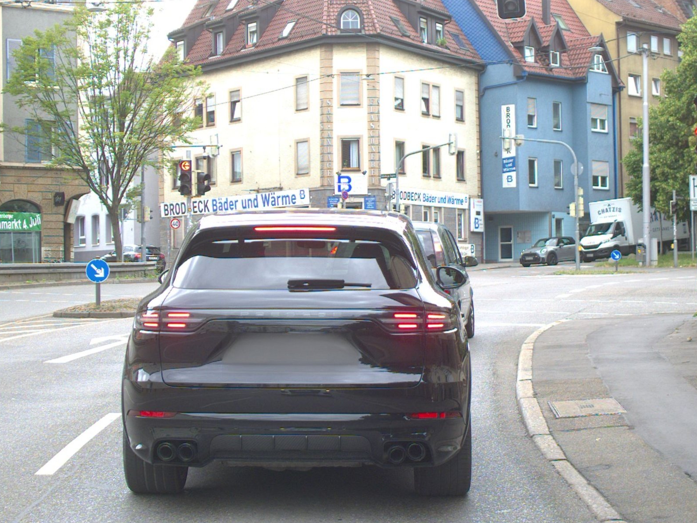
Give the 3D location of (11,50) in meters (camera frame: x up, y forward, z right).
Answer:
(8.39, 60.25, -13.49)

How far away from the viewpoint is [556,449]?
425 inches

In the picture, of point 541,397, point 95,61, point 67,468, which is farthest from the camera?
point 95,61

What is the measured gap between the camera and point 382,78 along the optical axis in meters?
74.1

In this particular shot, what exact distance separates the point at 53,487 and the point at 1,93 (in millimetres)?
52633

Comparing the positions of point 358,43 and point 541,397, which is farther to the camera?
point 358,43

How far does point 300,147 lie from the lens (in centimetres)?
7634

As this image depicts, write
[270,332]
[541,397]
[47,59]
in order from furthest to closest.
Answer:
[47,59], [541,397], [270,332]

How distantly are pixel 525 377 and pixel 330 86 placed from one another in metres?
60.0

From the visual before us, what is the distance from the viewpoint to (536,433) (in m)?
11.6

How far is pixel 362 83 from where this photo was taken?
74101 millimetres

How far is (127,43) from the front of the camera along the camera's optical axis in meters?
55.4

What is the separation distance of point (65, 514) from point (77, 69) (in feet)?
166

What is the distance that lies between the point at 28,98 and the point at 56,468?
5345 centimetres

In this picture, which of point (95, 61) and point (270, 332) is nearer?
point (270, 332)

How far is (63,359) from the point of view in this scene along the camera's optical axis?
17537 mm

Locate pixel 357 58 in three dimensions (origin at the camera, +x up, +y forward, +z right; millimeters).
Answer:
(9882, 74056, 465)

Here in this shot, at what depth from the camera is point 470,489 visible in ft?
27.3

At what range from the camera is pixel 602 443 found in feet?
35.6

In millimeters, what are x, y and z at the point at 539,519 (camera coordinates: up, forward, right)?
(-1389, 8228, 1034)

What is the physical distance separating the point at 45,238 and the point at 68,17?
1381cm

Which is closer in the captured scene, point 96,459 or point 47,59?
point 96,459

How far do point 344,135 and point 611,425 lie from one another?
206 feet
